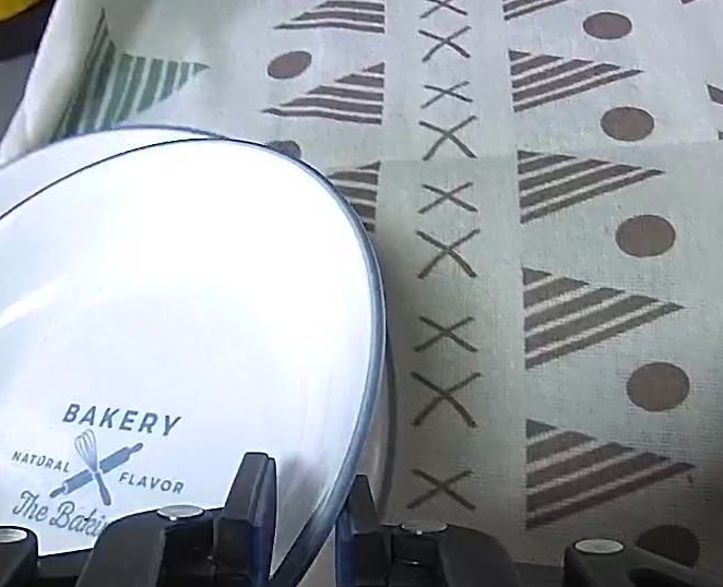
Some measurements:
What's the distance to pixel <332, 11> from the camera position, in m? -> 0.308 meters
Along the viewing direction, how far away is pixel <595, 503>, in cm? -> 20.5 centimeters
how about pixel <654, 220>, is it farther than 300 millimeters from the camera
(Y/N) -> N
